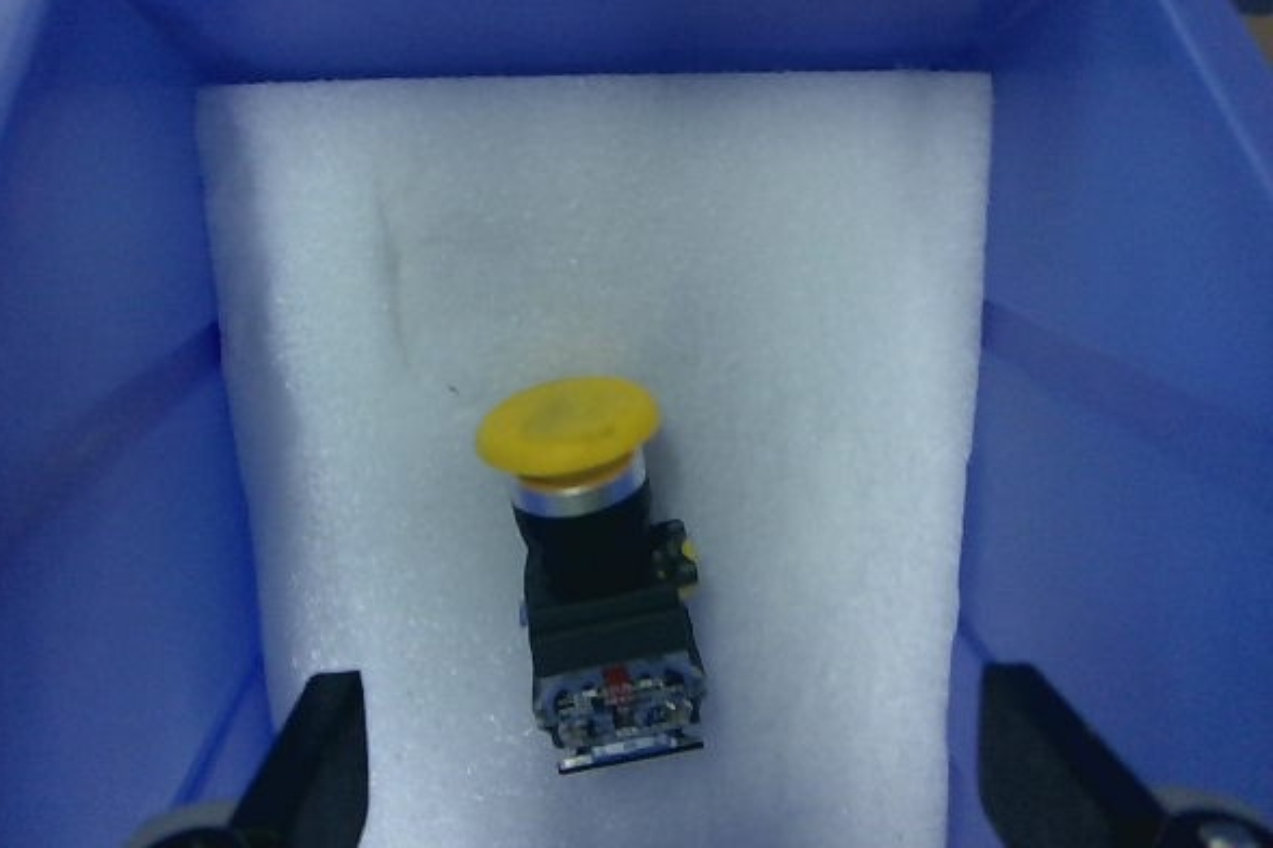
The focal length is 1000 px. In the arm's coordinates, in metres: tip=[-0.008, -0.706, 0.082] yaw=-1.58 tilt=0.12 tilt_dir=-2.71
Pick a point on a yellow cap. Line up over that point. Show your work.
Yellow cap: pixel (568, 427)
Going straight down, the gripper lands at: (636, 560)
Error right in the picture ≈ -0.013 m
Error up in the picture ≈ 0.029 m
Picture right, in the arm's axes = (cos(yaw), sin(yaw)) = (cos(-1.58), sin(-1.58)) = (-0.009, -1.000)
Picture up, in the arm's axes = (-sin(yaw), cos(yaw)) = (1.000, -0.009)
Move = error right × picture right + error up × picture up = -0.013 × (-0.009, -1.000) + 0.029 × (1.000, -0.009) = (0.029, 0.013) m
Target = tip + move = (-0.008, -0.706) + (0.029, 0.013) = (0.021, -0.693) m
Distance to move = √(0.029² + 0.013²) = 0.032 m
Lined up already (within 0.02 m)? 0.032 ≥ 0.02, so no
